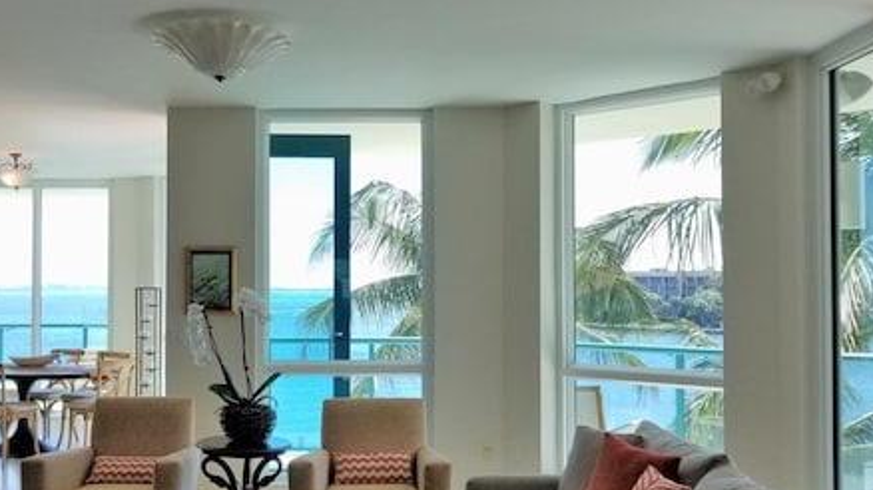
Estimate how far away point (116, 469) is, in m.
4.414
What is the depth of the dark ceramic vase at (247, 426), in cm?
367.0
